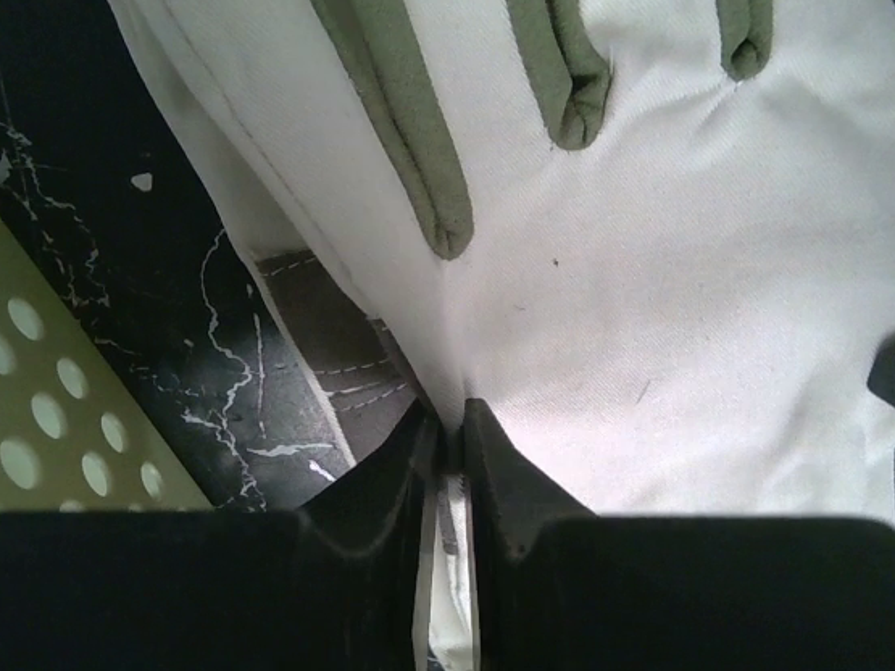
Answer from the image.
Question: Would the gripper's fingertips stop short of the glove seen at 615,173 on a forward move of 20 mm?
A. No
B. Yes
Answer: B

Question: As the frame is displayed, does the glove seen at 615,173 sit down or up from the pale green perforated basket seen at 49,431?
A. down
B. up
Answer: B

Question: If the robot picked up the pale green perforated basket seen at 49,431, which horizontal direction would it need to carry it to reach the glove seen at 615,173?
A. left
B. right
Answer: B

